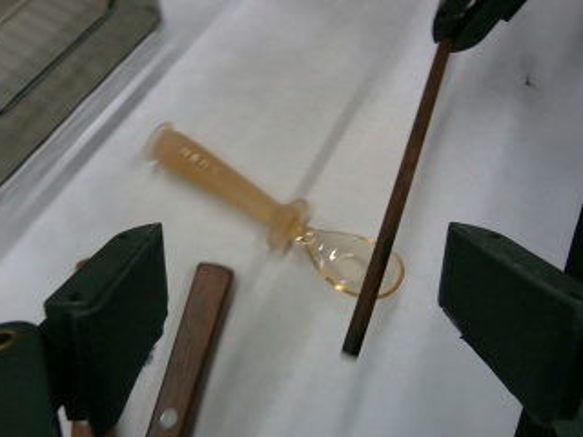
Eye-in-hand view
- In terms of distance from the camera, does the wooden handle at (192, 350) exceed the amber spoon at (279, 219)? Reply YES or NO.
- NO.
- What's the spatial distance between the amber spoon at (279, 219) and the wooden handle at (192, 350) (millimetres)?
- About 67mm.
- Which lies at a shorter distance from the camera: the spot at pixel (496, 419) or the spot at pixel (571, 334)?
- The spot at pixel (571, 334).
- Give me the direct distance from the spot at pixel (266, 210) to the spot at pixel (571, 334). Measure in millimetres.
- About 132mm.
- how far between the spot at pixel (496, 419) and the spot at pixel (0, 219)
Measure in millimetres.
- About 232mm.
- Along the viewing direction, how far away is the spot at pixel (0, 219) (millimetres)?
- About 176mm.
